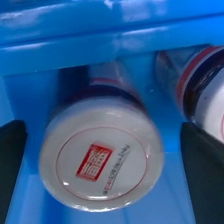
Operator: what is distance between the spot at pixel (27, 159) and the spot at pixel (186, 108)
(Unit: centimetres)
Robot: 15 cm.
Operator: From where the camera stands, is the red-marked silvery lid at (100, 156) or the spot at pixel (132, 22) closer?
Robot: The spot at pixel (132, 22).
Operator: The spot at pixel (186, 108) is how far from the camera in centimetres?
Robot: 16 cm.
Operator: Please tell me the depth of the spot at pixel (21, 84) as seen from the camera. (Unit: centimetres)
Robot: 22 cm.
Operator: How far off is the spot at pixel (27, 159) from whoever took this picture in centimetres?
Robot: 25 cm.
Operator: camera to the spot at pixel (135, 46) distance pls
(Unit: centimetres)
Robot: 11 cm.
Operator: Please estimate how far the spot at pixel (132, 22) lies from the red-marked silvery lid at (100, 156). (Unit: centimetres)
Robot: 6 cm.
